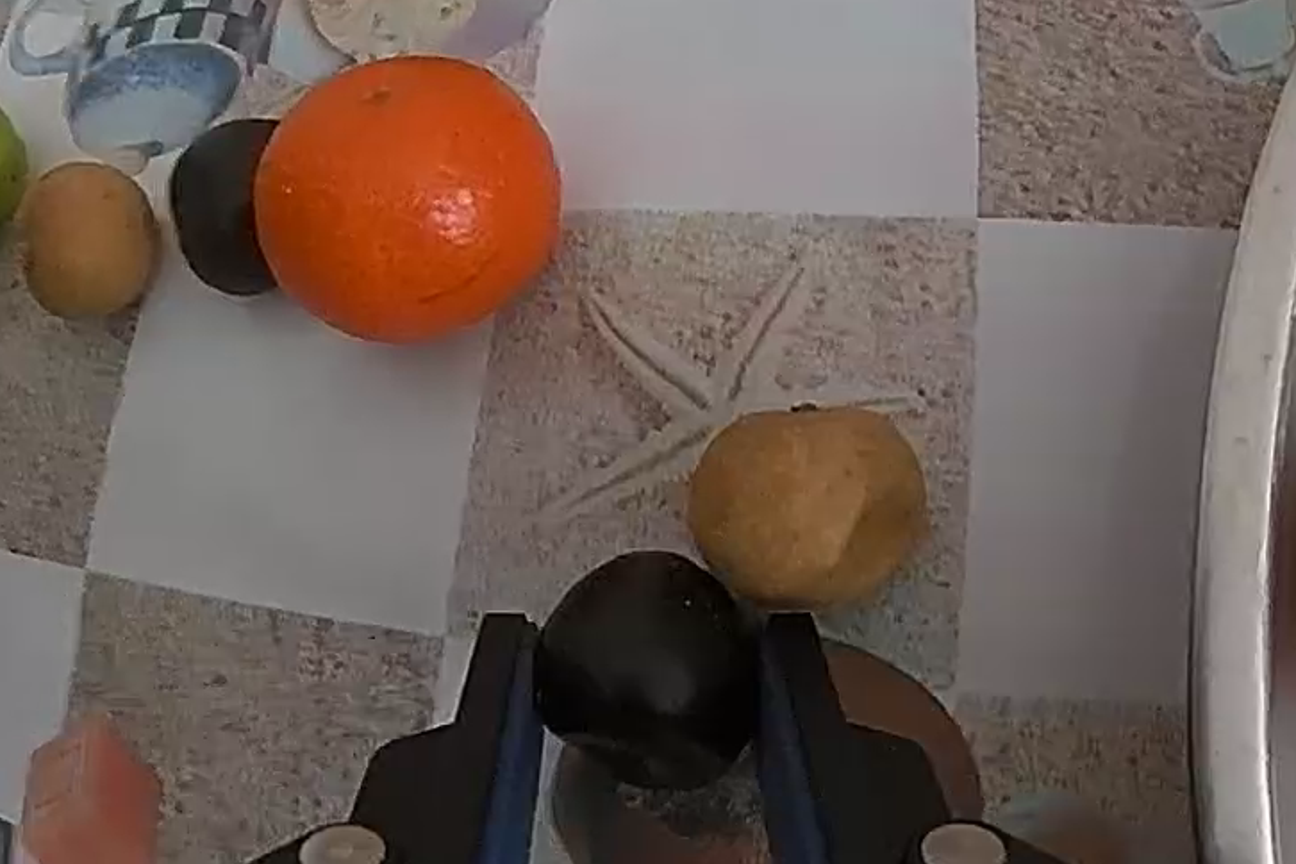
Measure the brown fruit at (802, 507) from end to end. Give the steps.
Real span ≈ 2.6 cm
Edges: (688, 507), (925, 507)
Apparent span = 925 − 688 = 237 px
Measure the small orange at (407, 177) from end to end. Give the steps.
Real span ≈ 3.6 cm
Edges: (407, 58), (407, 341)
Apparent span = 341 − 58 = 283 px
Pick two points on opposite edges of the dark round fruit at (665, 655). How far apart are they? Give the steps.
Real span ≈ 2.4 cm
Edges: (595, 757), (717, 580)
Apparent span = √((717 − 595)² + (757 − 580)²) = 215 px
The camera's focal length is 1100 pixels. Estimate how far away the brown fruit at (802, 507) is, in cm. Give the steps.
Depth = focal length × real span / apparent span = 1100 × 2.6 / 237 = 12.1 cm
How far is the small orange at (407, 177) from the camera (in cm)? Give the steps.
Depth = focal length × real span / apparent span = 1100 × 3.6 / 283 = 14.0 cm
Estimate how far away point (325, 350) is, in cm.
16.0
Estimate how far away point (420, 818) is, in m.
0.085
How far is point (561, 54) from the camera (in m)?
0.164
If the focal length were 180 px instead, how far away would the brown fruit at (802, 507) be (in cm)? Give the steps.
Depth = focal length × real span / apparent span = 180 × 2.6 / 237 = 2.0 cm
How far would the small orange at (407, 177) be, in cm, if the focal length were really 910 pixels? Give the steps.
Depth = focal length × real span / apparent span = 910 × 3.6 / 283 = 11.6 cm
